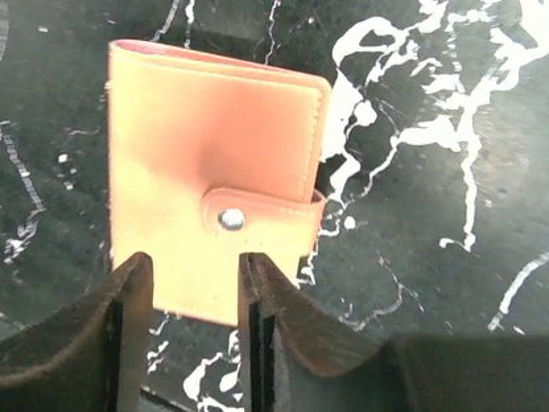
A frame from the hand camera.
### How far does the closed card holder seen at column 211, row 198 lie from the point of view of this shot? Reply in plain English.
The closed card holder seen at column 211, row 198 has a depth from the camera of 18.1 cm.

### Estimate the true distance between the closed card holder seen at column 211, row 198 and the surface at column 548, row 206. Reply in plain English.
The real-world distance between the closed card holder seen at column 211, row 198 and the surface at column 548, row 206 is approximately 11.5 cm.

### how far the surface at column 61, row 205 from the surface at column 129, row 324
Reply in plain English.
The distance from the surface at column 61, row 205 to the surface at column 129, row 324 is 14.3 cm.

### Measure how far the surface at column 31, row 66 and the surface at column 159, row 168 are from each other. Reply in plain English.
The vector from the surface at column 31, row 66 to the surface at column 159, row 168 has a length of 6.8 cm.

